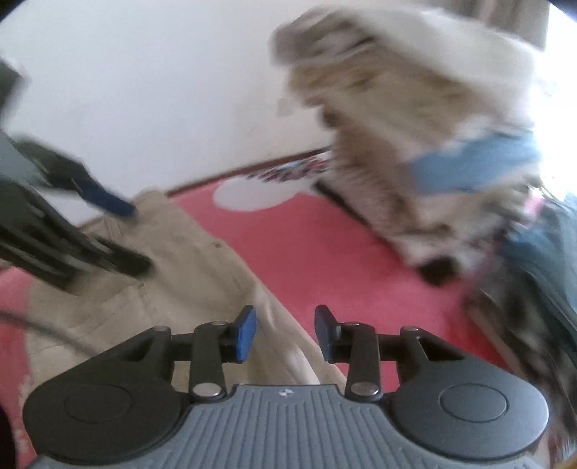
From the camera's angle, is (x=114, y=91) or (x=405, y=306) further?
(x=114, y=91)

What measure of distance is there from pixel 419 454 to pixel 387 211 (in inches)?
10.13

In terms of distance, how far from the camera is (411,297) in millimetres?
235

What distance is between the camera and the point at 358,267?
0.26 metres

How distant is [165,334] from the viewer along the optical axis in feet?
0.27

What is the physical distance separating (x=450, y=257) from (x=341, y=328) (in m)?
0.22

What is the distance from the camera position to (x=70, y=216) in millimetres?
828

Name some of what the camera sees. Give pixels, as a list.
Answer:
- garment (180, 260)

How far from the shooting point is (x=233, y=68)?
0.80 meters

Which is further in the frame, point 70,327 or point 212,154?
point 212,154

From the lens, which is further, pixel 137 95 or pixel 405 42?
pixel 137 95

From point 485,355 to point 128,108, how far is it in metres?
1.07

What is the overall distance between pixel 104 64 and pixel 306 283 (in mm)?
922

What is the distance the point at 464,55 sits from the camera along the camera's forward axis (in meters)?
0.12

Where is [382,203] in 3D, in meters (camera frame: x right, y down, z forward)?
(0.100, -0.047, 0.270)

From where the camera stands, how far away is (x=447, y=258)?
9.99 inches

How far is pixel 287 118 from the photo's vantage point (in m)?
1.07

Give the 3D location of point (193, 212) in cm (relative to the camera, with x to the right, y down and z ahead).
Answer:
(-10.8, -4.0, 29.6)
